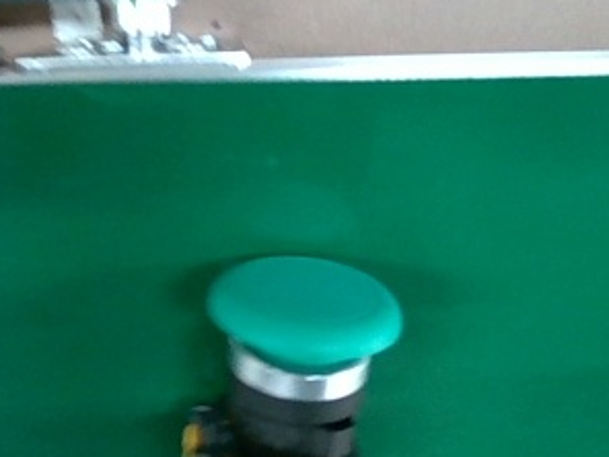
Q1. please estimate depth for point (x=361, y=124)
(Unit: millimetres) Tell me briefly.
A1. Around 168 mm.

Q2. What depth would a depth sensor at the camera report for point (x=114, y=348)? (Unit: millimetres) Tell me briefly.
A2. 178 mm, roughly.

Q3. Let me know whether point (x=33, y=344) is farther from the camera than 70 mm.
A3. yep

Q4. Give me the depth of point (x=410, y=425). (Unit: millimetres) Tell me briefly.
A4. It's about 192 mm away.

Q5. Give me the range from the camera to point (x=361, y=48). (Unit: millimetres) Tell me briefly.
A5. Roughly 235 mm from the viewpoint.

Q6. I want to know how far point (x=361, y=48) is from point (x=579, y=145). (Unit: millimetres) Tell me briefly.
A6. ~81 mm

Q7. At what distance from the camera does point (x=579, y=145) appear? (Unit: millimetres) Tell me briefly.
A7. Point (x=579, y=145) sits about 175 mm away.

